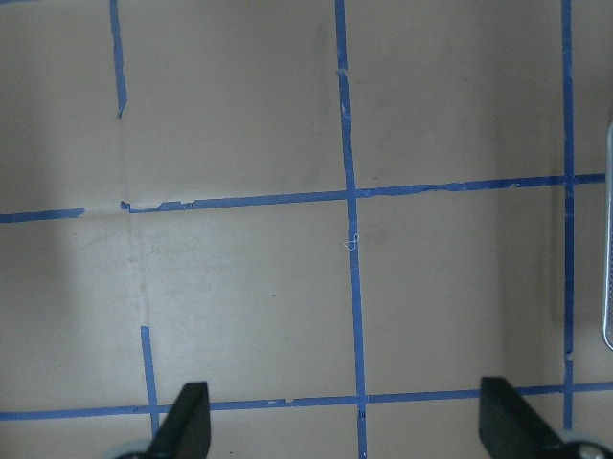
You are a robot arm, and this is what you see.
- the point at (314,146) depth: 48.7 cm
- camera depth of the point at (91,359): 52.1 cm
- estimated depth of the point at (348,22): 47.2 cm
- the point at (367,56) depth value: 47.5 cm
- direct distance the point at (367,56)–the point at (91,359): 46.8 cm
